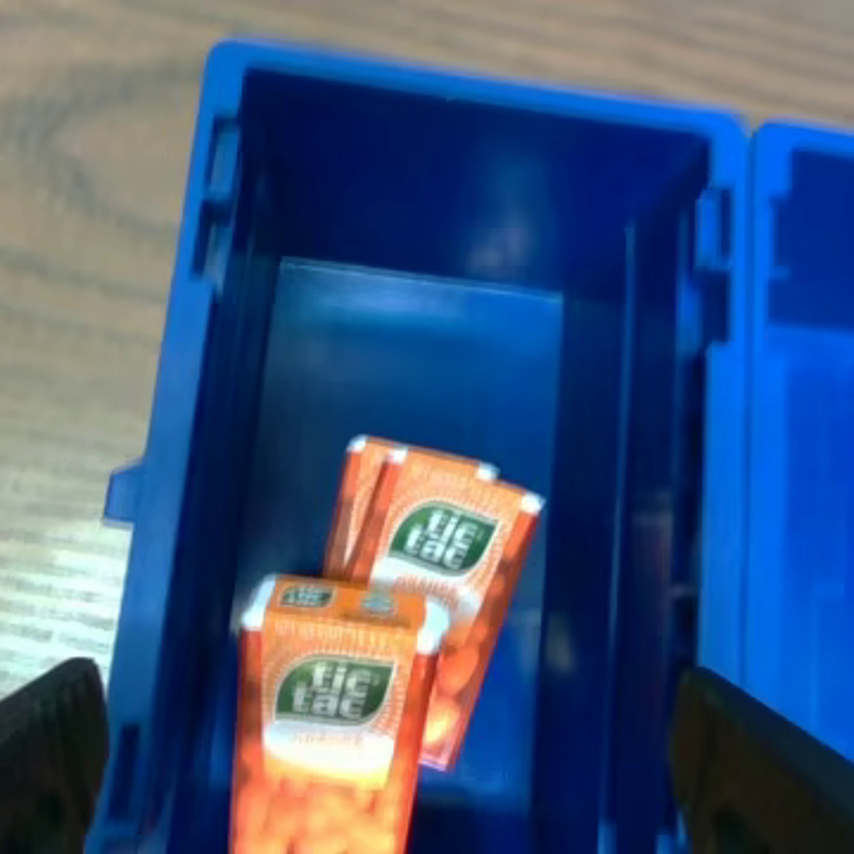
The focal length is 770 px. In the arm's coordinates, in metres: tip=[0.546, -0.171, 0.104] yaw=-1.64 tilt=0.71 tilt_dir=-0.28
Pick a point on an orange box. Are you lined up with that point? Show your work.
Orange box: pixel (338, 639)
Spot straight below the gripper: (344, 676)
Gap right in the image ≈ -0.001 m
Gap up in the image ≈ 0.007 m
Image right, in the arm's axes = (cos(yaw), sin(yaw)) = (cos(-1.64), sin(-1.64)) = (-0.069, -0.998)
Image up, in the arm's axes = (-sin(yaw), cos(yaw)) = (0.998, -0.069)
Move = gap right · image right + gap up · image up = -0.001 · (-0.069, -0.998) + 0.007 · (0.998, -0.069) = (0.007, 0.001) m
Goal = tip + move = (0.546, -0.171) + (0.007, 0.001) = (0.553, -0.170) m
Distance to move = √(0.007² + 0.001²) = 0.007 m
Lined up (within 0.02 m)? 0.007 < 0.02, so yes
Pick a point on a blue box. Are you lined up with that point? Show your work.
Blue box: pixel (565, 323)
Spot straight below the gripper: (344, 676)
Gap right in the image ≈ 0.063 m
Gap up in the image ≈ 0.092 m
Image right, in the arm's axes = (cos(yaw), sin(yaw)) = (cos(-1.64), sin(-1.64)) = (-0.069, -0.998)
Image up, in the arm's axes = (-sin(yaw), cos(yaw)) = (0.998, -0.069)
Move = gap right · image right + gap up · image up = 0.063 · (-0.069, -0.998) + 0.092 · (0.998, -0.069) = (0.087, -0.069) m
Goal = tip + move = (0.546, -0.171) + (0.087, -0.069) = (0.633, -0.240) m
Distance to move = √(0.087² + (-0.069)²) = 0.111 m
Lined up (within 0.02 m)? 0.111 ≥ 0.02, so no
